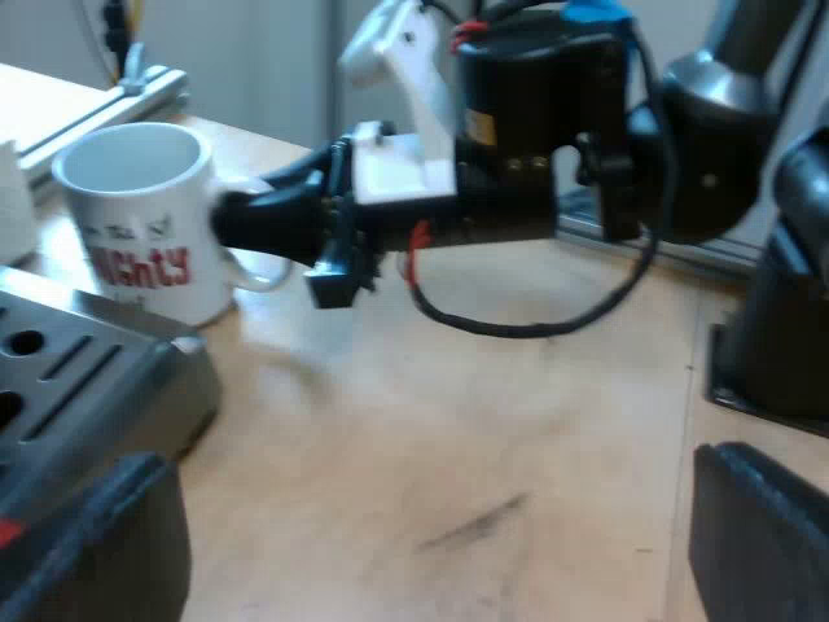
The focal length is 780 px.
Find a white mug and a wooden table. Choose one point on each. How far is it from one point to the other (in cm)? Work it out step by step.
White mug: pixel (136, 214), depth ≈ 39.9 cm
Wooden table: pixel (494, 428), depth ≈ 43.5 cm
Difference across the image ≈ 21.6 cm
Depth difference = 43.5 − 39.9 = 3.6 cm
Straight-line distance = √(difference across the image² + depth difference²) = √(21.6² + 3.6²) = 21.9 cm
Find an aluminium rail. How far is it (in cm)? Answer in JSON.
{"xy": [123, 99], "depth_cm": 63.0}
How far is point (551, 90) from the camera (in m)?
0.342
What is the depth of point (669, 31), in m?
1.112
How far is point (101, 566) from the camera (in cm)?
9.3
